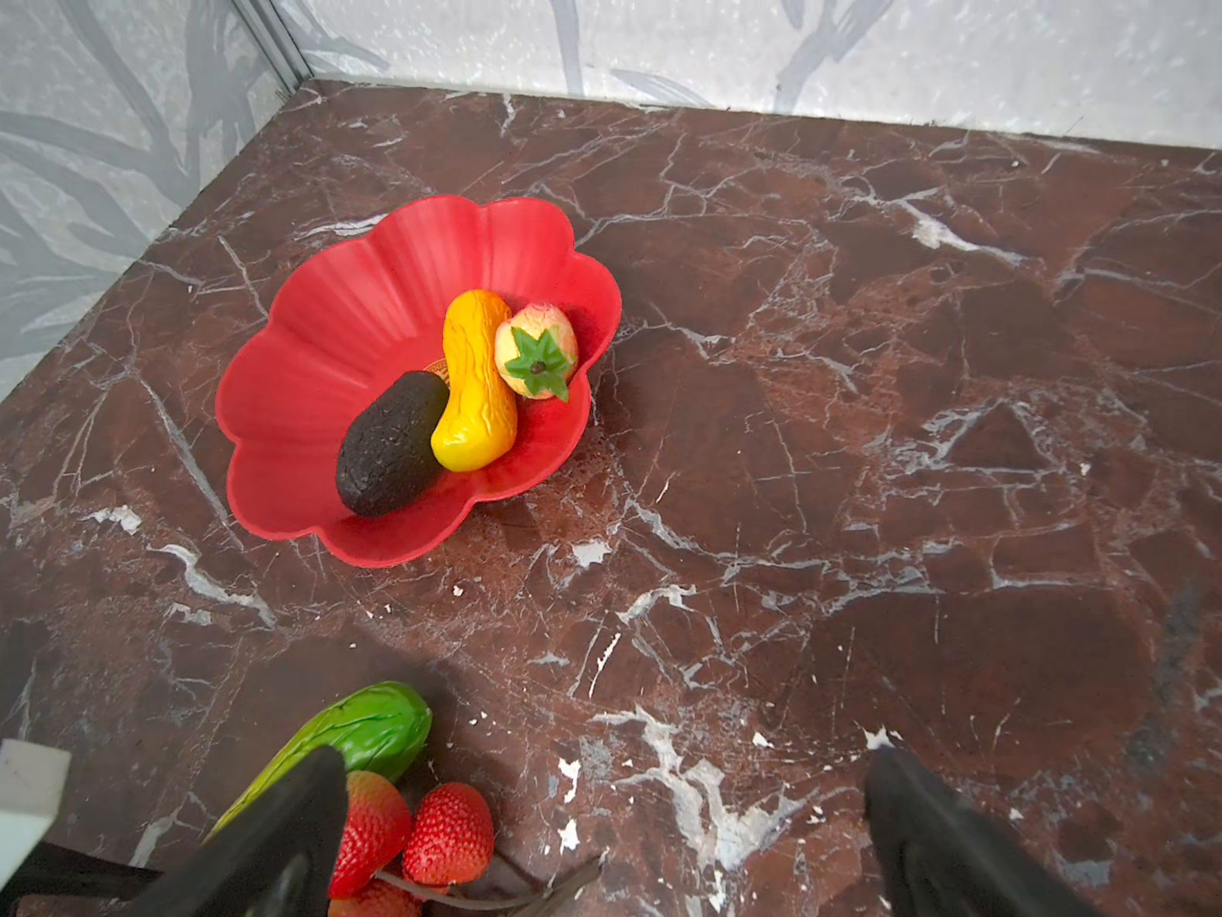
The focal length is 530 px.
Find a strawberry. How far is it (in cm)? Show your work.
Location: (452, 844)
Edge pixels: (414, 824), (492, 850)
Size in pixels = √((492 − 414)² + (850 − 824)²) = 82 px
Actual size ≈ 3.4 cm
Depth = focal length × actual size ÷ size in pixels = 530 × 3.4 ÷ 82 = 22.0 cm
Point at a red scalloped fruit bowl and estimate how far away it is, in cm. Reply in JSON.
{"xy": [353, 328], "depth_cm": 38.0}
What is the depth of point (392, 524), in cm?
29.1
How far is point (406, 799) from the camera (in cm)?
25.6
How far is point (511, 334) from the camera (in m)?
0.290
